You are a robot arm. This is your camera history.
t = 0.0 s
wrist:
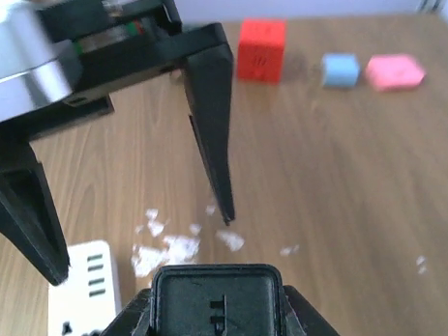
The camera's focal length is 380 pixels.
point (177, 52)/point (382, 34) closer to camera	point (177, 52)
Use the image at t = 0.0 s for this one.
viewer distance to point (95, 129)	45.0 centimeters
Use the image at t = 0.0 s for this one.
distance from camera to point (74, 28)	9.6 centimeters
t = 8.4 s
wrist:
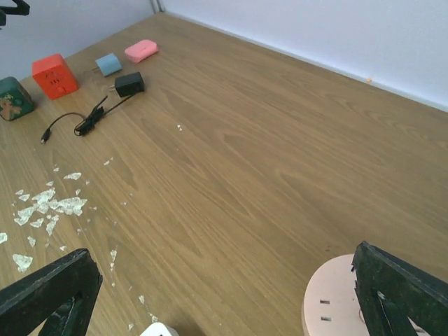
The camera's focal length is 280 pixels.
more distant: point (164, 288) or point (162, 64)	point (162, 64)
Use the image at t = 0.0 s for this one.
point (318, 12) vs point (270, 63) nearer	point (270, 63)
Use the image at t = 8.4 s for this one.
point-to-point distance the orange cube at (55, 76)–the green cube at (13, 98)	8.6 centimeters
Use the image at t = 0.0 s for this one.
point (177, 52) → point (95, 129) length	32.9 centimeters
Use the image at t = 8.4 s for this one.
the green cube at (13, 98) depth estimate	51.2 centimeters
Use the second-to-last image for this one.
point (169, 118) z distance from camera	46.8 centimeters
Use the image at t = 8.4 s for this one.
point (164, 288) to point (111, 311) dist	5.6 centimeters
